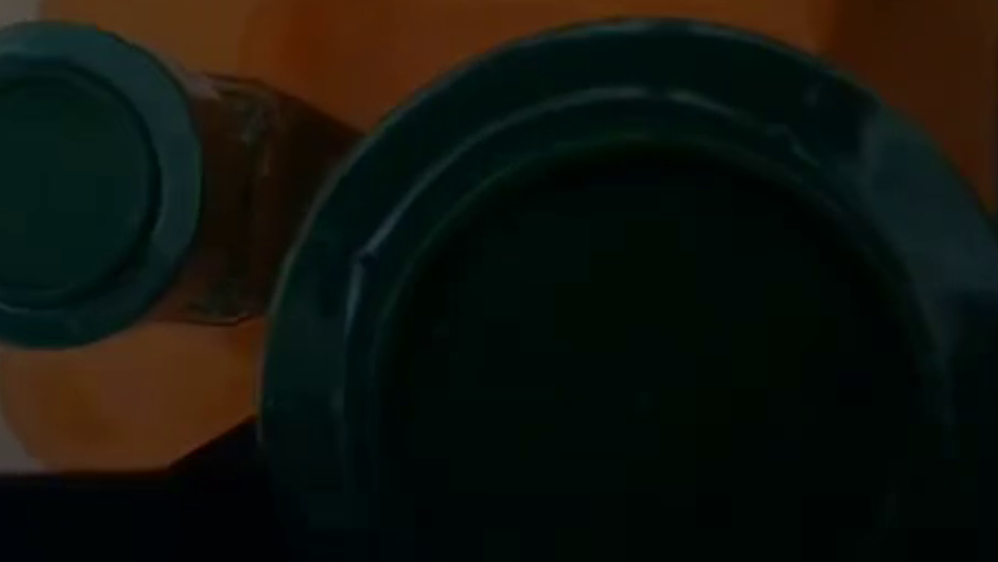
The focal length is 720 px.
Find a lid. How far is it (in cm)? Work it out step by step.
Pixel: (42, 186)
Endpoints: (42, 23), (42, 347)
Span in the image = 347 - 23 = 324 px
True span ≈ 4.4 cm
Distance = focal length · true span / span in the image = 720 · 4.4 / 324 = 9.8 cm
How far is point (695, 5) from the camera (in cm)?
19.2
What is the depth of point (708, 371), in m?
0.050
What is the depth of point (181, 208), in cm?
9.7
